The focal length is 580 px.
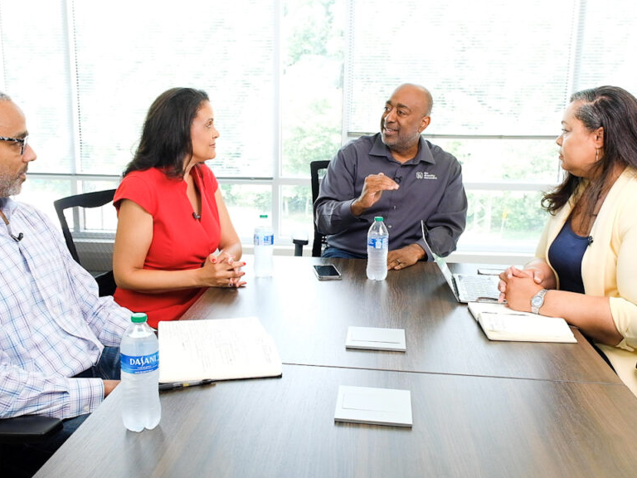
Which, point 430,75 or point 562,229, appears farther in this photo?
point 430,75

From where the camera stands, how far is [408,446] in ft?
3.49

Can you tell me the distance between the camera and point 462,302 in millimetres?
1952

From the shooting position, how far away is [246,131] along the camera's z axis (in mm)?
4586

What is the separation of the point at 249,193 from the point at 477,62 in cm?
200

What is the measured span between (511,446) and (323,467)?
14.0 inches

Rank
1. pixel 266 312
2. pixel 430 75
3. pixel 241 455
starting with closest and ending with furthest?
pixel 241 455, pixel 266 312, pixel 430 75

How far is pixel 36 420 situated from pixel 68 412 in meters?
0.19

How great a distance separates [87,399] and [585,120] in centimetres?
171

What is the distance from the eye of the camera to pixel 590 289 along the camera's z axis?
73.0 inches

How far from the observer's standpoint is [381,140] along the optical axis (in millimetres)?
3102

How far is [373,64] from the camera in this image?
14.3 ft

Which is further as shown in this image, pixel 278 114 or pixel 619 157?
pixel 278 114

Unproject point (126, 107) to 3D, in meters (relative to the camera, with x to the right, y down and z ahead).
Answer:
(-1.54, -1.05, 4.60)

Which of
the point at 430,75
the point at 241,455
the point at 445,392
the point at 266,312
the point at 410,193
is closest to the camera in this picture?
the point at 241,455

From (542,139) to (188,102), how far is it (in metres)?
3.08

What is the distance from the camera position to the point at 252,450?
104cm

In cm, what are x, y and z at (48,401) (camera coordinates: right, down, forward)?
(-66, 39, 139)

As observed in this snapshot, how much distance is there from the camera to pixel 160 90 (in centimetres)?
454

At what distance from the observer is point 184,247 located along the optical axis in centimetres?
224

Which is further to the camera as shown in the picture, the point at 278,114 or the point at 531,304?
the point at 278,114

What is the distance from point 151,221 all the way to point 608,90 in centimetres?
161

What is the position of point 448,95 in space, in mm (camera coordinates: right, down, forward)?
(963, -1070, 4366)
